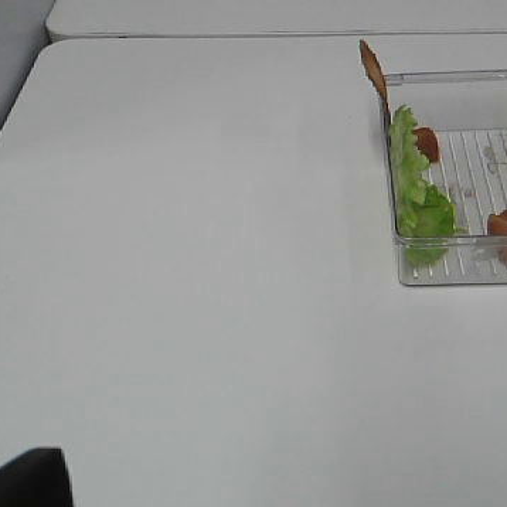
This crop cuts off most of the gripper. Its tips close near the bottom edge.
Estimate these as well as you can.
Compared with the jaws, the lettuce near (424,208) is off to the right.
Depth-wise, along the approach, the lettuce near (424,208) lies in front of the fingers by thirty-seven centimetres.
